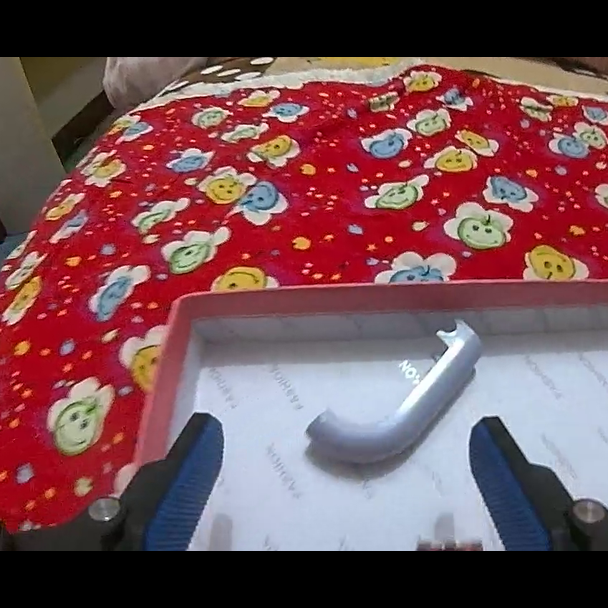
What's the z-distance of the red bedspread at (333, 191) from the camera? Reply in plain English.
Close to 10.7 inches.
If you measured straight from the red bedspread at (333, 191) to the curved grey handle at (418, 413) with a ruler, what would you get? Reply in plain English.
It comes to 6.5 inches.
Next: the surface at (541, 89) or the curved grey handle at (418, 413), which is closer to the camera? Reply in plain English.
The curved grey handle at (418, 413) is in front.
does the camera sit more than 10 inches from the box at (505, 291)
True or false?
False
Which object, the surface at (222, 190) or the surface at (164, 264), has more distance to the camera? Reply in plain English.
The surface at (222, 190), it's more distant.
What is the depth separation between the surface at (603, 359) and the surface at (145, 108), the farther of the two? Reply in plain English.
Approximately 10.7 inches.
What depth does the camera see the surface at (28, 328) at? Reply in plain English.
8.7 inches, roughly.
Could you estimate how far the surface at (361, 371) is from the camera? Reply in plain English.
That's 6.9 inches.
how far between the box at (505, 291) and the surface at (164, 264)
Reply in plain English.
6.9 inches
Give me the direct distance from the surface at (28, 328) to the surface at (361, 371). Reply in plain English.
About 7.5 inches apart.
